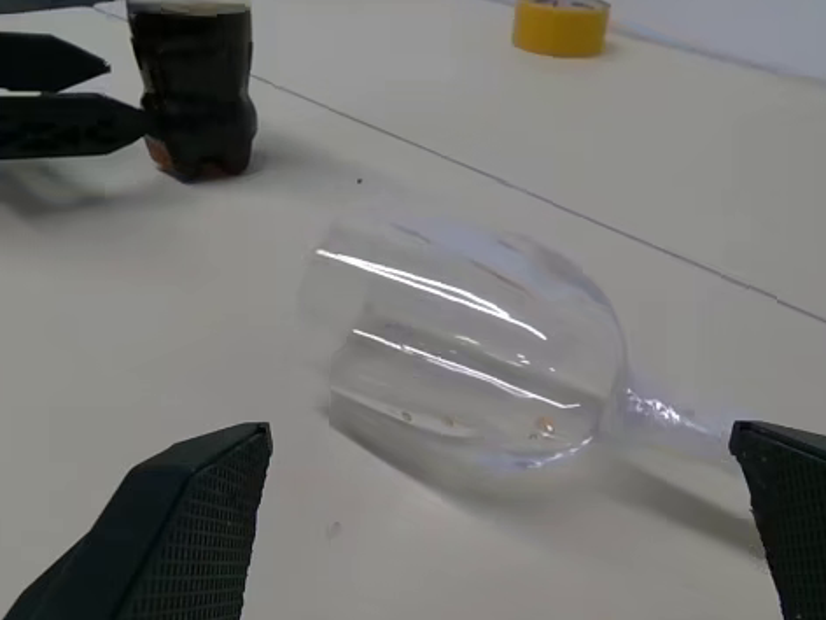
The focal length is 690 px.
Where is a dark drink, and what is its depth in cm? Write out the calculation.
Location: (189, 46)
Edges: (189, 6), (199, 177)
Apparent size = sqrt((199 - 189)**2 + (177 - 6)**2) = 171 px
Actual size ~ 8.0 cm
Distance from the camera = focal length * actual size / apparent size = 690 * 8.0 / 171 = 32.3 cm
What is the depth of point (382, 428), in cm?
22.3
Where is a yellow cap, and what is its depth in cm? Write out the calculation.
Location: (555, 23)
Edges: (515, 20), (606, 29)
Apparent size = sqrt((606 - 515)**2 + (29 - 20)**2) = 91 px
Actual size ~ 8.1 cm
Distance from the camera = focal length * actual size / apparent size = 690 * 8.1 / 91 = 61.4 cm
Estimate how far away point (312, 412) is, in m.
0.226
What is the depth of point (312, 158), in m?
0.393
